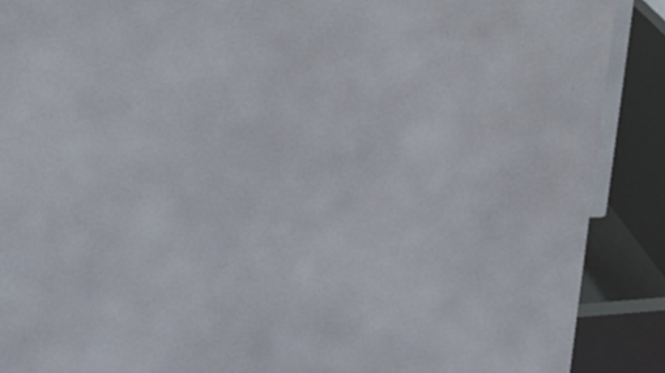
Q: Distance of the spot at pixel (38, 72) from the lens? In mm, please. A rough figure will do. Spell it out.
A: Four hundred forty-five millimetres
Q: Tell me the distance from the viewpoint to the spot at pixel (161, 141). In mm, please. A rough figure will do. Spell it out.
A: Four hundred sixty-three millimetres
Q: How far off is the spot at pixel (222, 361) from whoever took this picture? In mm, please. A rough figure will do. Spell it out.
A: Five hundred five millimetres
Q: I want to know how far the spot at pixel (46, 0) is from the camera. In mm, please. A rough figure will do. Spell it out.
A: Four hundred thirty-six millimetres
